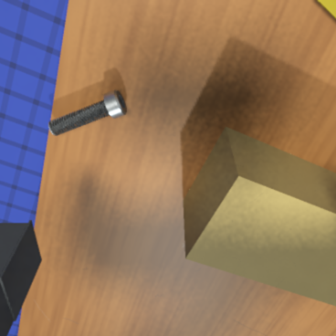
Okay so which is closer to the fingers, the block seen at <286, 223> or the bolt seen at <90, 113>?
the block
